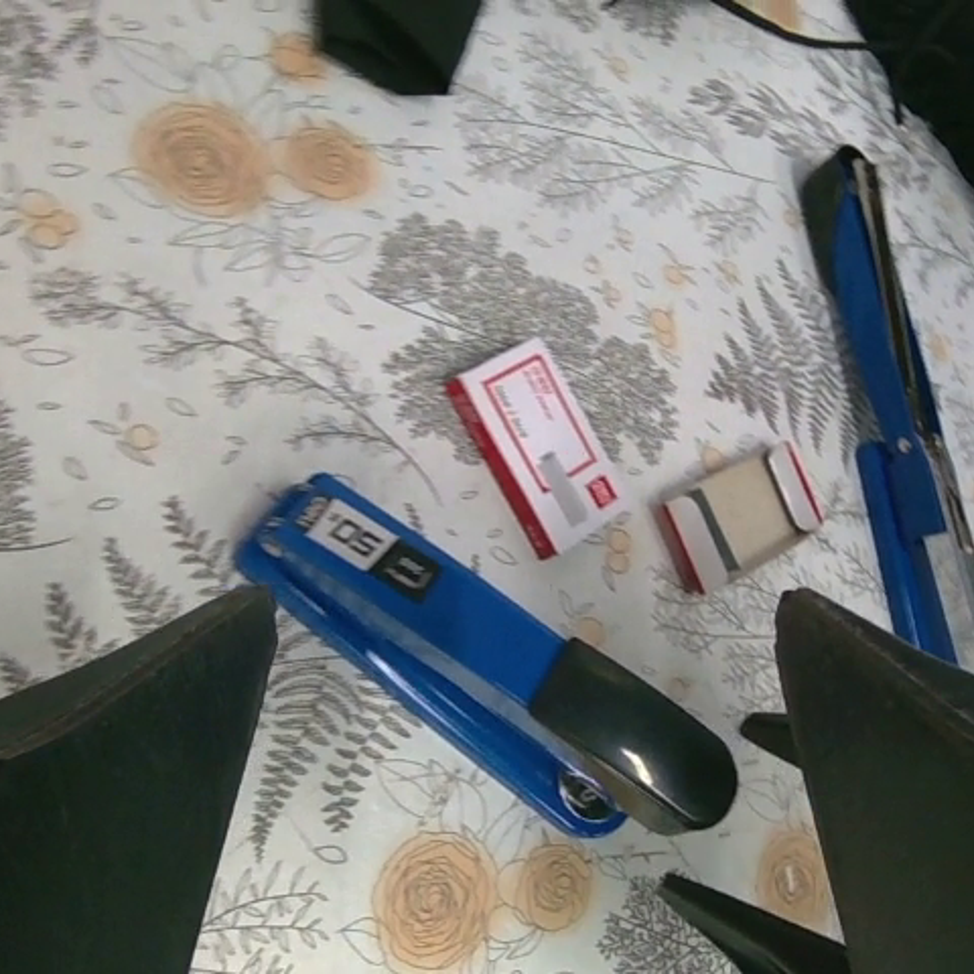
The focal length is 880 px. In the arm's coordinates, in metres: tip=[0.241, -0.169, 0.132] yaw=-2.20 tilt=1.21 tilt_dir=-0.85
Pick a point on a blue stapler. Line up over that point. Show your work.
Blue stapler: at (587, 741)
Where the gripper would land: (315, 661)
Offset right in the picture ≈ 0.054 m
Offset up in the picture ≈ -0.022 m
Picture right, in the arm's axes = (cos(yaw), sin(yaw)) = (cos(-2.20), sin(-2.20)) = (-0.589, -0.808)
Picture up, in the arm's axes = (-sin(yaw), cos(yaw)) = (0.808, -0.589)
Move = offset right × picture right + offset up × picture up = 0.054 × (-0.589, -0.808) + (-0.022) × (0.808, -0.589) = (-0.050, -0.031) m
New position = tip + move = (0.241, -0.169) + (-0.050, -0.031) = (0.191, -0.200) m
Length of the move = √((-0.050)² + (-0.031)²) = 0.059 m
Lined up before moving (within 0.02 m)? 0.059 ≥ 0.02, so no
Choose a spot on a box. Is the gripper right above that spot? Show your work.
Box: at (526, 421)
Where the gripper would land: (315, 661)
Offset right in the picture ≈ 0.063 m
Offset up in the picture ≈ 0.082 m
Picture right, in the arm's axes = (cos(yaw), sin(yaw)) = (cos(-2.20), sin(-2.20)) = (-0.589, -0.808)
Picture up, in the arm's axes = (-sin(yaw), cos(yaw)) = (0.808, -0.589)
Move = offset right × picture right + offset up × picture up = 0.063 × (-0.589, -0.808) + 0.082 × (0.808, -0.589) = (0.029, -0.099) m
New position = tip + move = (0.241, -0.169) + (0.029, -0.099) = (0.270, -0.268) m
Length of the move = √(0.029² + (-0.099)²) = 0.103 m
Lined up (within 0.02 m)? 0.103 ≥ 0.02, so no
